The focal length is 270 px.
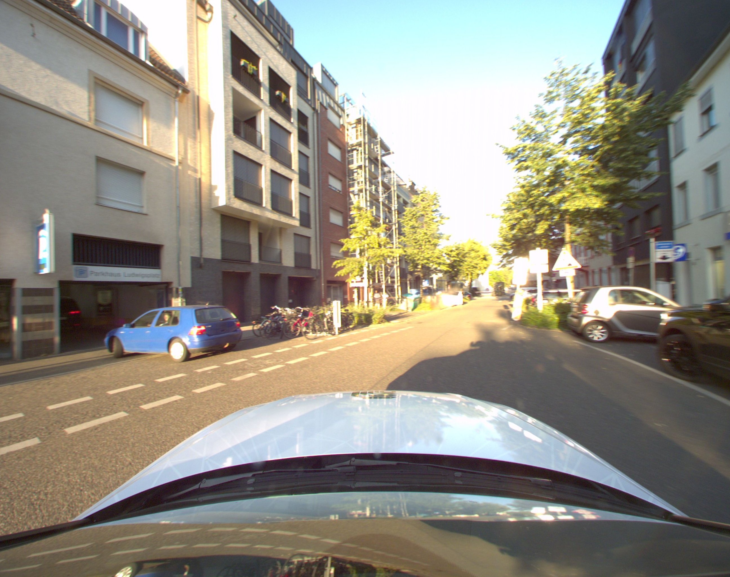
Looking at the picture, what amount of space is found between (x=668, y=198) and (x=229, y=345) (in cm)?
2139

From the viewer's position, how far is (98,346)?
9.75 meters

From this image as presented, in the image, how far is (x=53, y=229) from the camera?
24.9 feet

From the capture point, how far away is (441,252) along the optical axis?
74.1 ft

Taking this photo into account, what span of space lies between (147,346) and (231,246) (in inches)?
295

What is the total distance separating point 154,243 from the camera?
35.4 feet

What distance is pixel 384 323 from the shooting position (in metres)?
13.8

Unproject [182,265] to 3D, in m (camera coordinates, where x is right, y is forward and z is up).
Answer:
(-8.04, 11.71, 0.89)

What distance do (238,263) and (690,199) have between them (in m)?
22.0

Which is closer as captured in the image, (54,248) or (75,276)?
(54,248)

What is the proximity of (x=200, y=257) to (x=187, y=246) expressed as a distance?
67 cm

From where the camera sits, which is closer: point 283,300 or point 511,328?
point 511,328

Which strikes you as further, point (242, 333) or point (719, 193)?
point (719, 193)

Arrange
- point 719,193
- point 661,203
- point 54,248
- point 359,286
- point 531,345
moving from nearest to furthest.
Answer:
1. point 531,345
2. point 54,248
3. point 719,193
4. point 661,203
5. point 359,286

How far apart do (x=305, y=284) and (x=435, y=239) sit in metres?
11.3

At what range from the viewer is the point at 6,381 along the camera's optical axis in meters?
5.95

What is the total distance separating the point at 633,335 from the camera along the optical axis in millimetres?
7285

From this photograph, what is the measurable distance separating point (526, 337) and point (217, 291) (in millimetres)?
13033

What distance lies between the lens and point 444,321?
13805 mm

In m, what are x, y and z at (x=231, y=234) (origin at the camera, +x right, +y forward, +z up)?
(-7.10, 14.01, 2.66)

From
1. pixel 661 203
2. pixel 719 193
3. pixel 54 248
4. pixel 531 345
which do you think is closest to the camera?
pixel 531 345

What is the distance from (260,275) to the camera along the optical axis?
1578 cm

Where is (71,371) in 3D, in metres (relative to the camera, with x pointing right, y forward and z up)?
(-7.34, 6.71, -2.05)
